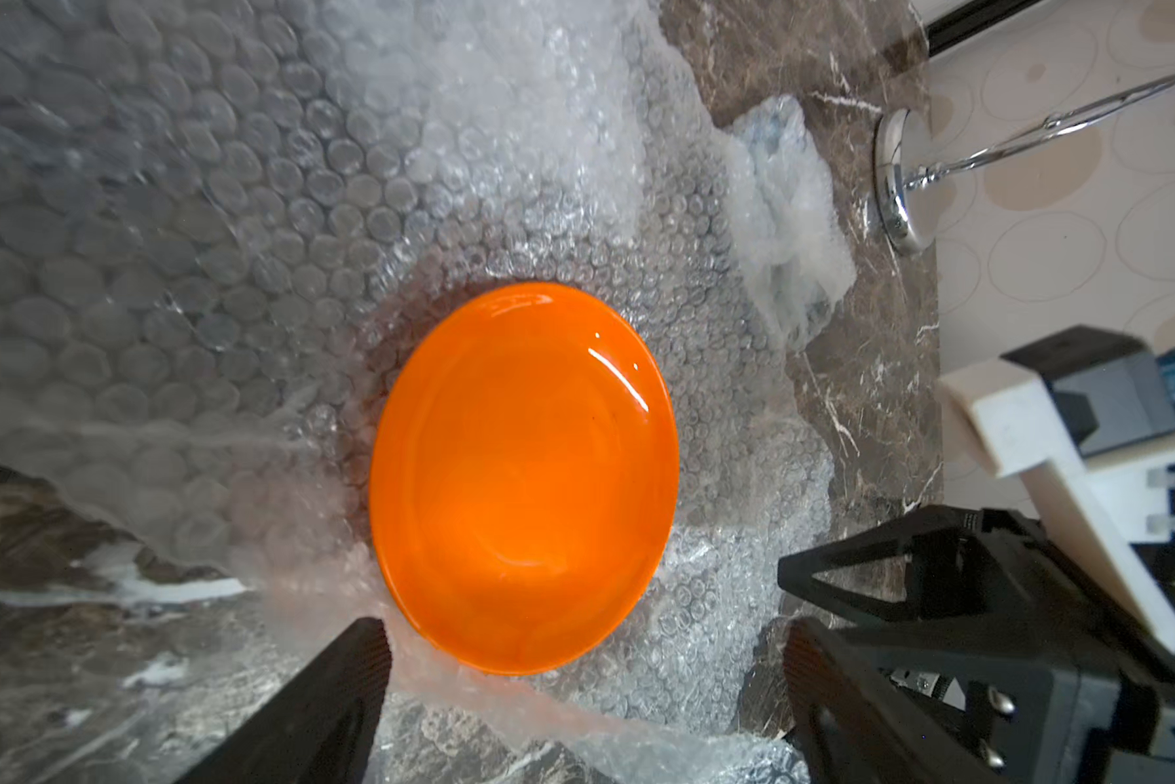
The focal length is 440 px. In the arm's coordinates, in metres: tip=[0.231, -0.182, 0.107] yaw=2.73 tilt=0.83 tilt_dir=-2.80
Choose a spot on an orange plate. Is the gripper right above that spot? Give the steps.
Orange plate: pixel (524, 470)
Spot straight below the gripper: (434, 550)
Offset right in the picture: about 0.042 m
Offset up in the picture: about 0.024 m
Picture right, in the arm's axes = (cos(yaw), sin(yaw)) = (cos(2.73), sin(2.73)) = (-0.916, 0.400)
Picture up, in the arm's axes = (-sin(yaw), cos(yaw)) = (-0.400, -0.916)
Move = offset right * picture right + offset up * picture up = 0.042 * (-0.916, 0.400) + 0.024 * (-0.400, -0.916) = (-0.048, -0.005) m
Target = tip + move = (0.231, -0.182) + (-0.048, -0.005) = (0.183, -0.187) m
Distance to move = sqrt((-0.048)^2 + (-0.005)^2) = 0.048 m
Lined up (within 0.02 m)? 0.048 >= 0.02, so no
